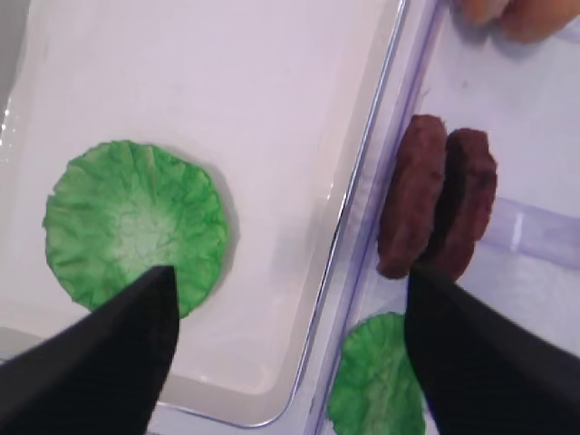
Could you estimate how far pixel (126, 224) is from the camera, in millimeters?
295 mm
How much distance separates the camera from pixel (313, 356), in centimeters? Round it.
32 cm
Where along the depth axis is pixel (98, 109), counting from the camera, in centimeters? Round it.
31 cm
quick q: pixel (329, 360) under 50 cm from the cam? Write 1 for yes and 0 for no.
1
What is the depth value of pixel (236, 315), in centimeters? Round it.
32 cm
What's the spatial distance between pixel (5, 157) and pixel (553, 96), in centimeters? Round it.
38 cm
